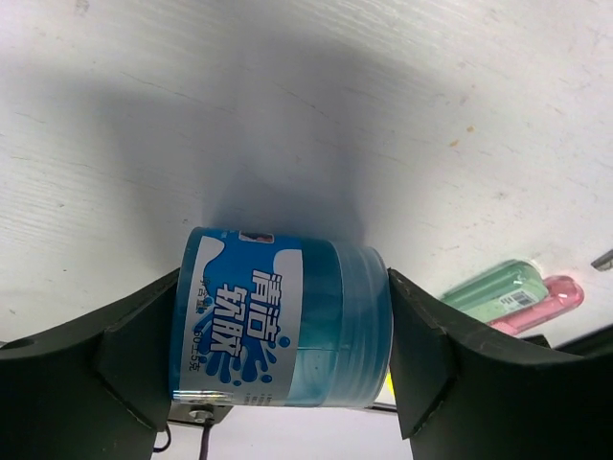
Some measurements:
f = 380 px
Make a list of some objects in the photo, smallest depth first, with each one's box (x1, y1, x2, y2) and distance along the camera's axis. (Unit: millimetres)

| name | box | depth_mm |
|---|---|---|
| green bottle | [441, 260, 548, 323] | 173 |
| gray metal object | [591, 249, 613, 271] | 176 |
| pink bottle | [488, 276, 584, 335] | 183 |

